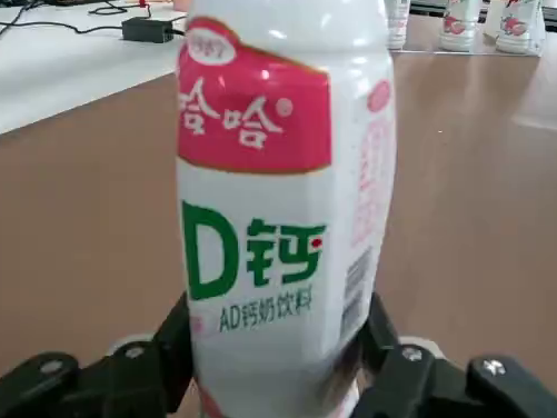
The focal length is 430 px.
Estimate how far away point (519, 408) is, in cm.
8.5
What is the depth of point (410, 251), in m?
0.28
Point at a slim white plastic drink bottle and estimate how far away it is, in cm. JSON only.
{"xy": [286, 162], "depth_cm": 8.2}
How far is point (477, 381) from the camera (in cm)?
9.7
